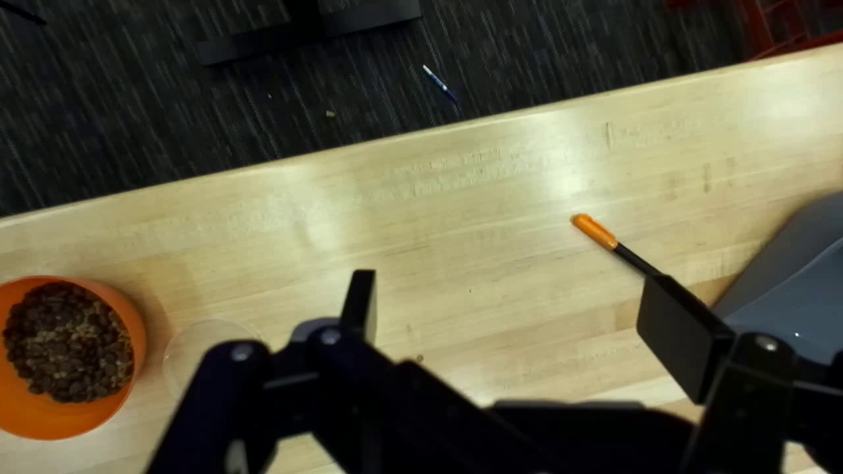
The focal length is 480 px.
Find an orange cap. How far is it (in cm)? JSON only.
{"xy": [594, 232], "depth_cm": 40.8}
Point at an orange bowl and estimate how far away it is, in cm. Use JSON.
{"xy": [59, 421], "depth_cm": 37.2}
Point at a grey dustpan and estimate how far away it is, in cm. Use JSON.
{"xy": [784, 295], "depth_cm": 43.6}
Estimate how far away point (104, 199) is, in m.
0.372
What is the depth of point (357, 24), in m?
1.272
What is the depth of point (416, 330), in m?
0.408
